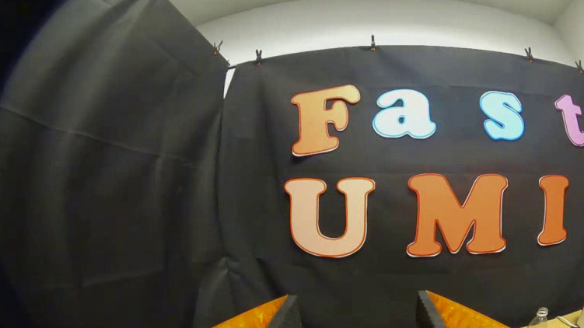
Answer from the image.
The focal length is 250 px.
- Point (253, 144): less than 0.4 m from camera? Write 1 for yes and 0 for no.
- 0
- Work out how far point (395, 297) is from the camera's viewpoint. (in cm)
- 61.2 cm
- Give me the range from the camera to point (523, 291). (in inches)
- 17.4 in
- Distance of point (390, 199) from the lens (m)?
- 0.695 m
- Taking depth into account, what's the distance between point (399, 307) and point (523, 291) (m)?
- 0.459 m
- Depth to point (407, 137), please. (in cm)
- 73.0 cm
